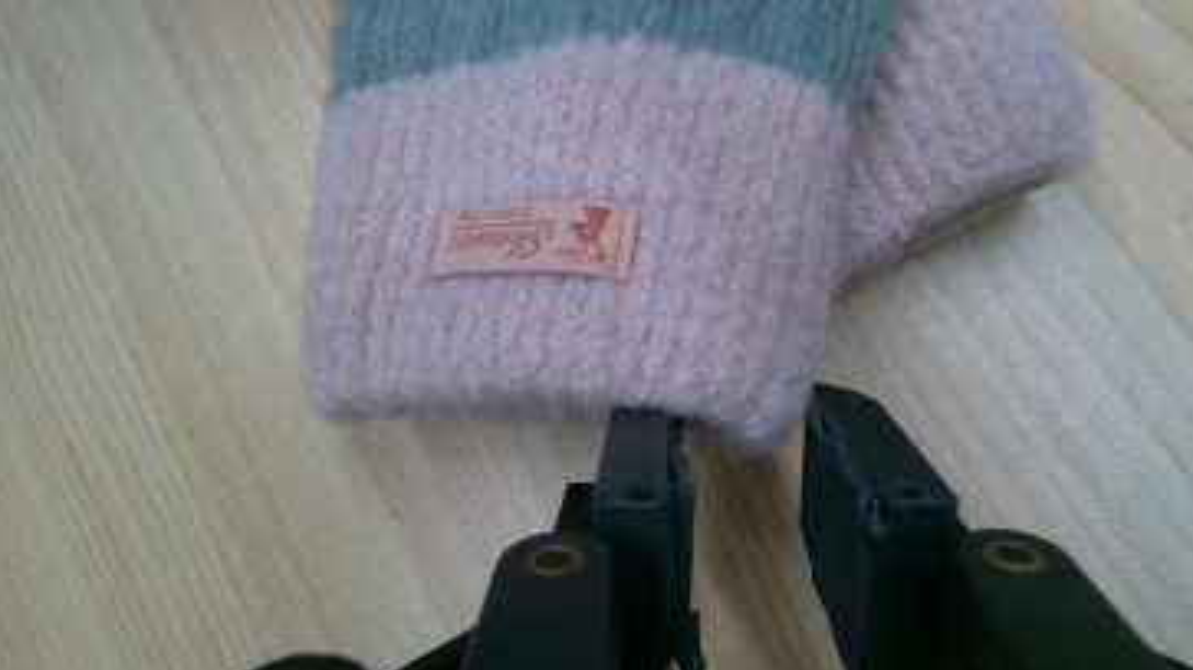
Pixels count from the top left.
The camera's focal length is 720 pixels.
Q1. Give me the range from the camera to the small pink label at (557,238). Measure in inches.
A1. approximately 4.0 inches

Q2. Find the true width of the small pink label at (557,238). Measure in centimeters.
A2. approximately 1.0 centimeters

